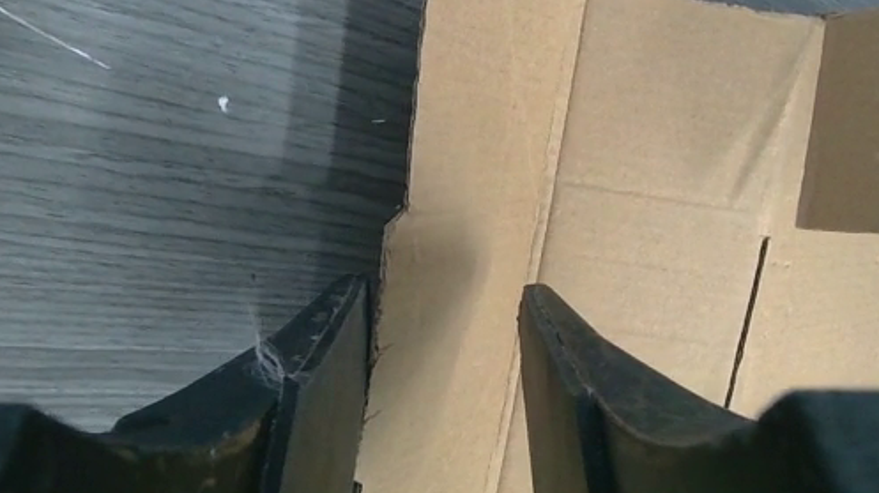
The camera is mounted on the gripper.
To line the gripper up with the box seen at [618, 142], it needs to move 1.8 in right.
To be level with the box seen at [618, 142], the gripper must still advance 1.7 in.
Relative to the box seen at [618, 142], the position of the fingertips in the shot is lower.
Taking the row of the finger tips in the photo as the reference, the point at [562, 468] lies below it.
